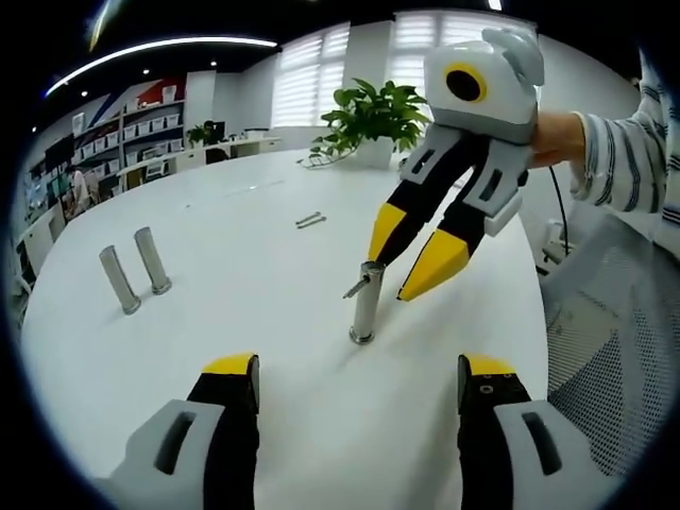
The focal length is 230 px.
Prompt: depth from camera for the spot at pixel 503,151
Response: 0.112 m, roughly.

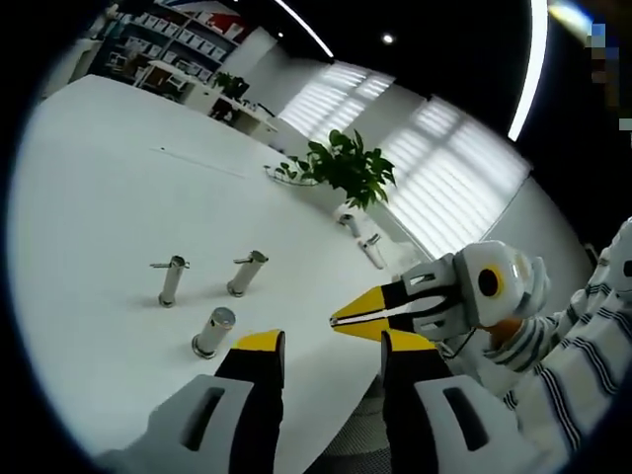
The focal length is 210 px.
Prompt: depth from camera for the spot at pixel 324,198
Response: 0.848 m, roughly.

